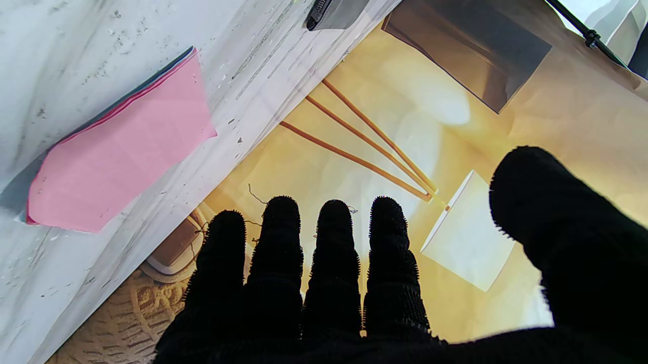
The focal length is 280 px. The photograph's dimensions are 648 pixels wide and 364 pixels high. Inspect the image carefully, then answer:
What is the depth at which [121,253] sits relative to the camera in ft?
1.247

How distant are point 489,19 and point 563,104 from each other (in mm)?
321

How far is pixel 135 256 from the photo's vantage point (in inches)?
17.33

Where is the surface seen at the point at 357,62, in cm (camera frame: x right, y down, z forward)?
(8.6, -29.5, 68.3)

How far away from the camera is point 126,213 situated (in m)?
0.308

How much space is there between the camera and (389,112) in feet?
2.138

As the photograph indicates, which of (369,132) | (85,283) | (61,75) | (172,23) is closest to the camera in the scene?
(61,75)

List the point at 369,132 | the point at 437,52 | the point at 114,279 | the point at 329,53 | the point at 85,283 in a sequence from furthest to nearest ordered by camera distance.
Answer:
the point at 437,52
the point at 369,132
the point at 329,53
the point at 114,279
the point at 85,283

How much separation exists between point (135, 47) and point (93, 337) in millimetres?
523

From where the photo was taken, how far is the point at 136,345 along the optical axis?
1.488 feet

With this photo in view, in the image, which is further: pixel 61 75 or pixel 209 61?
pixel 209 61

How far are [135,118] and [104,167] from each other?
4.9cm

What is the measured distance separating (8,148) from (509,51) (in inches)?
39.71

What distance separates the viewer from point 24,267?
0.224 m

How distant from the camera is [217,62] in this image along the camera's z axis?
0.249m

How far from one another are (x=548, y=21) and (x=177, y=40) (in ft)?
3.656

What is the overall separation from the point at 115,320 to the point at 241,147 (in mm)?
363

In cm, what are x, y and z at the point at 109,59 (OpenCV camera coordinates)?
(-12.1, -6.9, 15.5)

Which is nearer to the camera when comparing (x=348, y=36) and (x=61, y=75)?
(x=61, y=75)

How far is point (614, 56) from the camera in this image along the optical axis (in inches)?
33.22

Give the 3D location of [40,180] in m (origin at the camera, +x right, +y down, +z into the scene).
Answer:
(-0.174, -0.001, 0.168)

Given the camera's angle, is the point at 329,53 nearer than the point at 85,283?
No

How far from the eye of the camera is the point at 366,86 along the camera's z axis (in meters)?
0.665
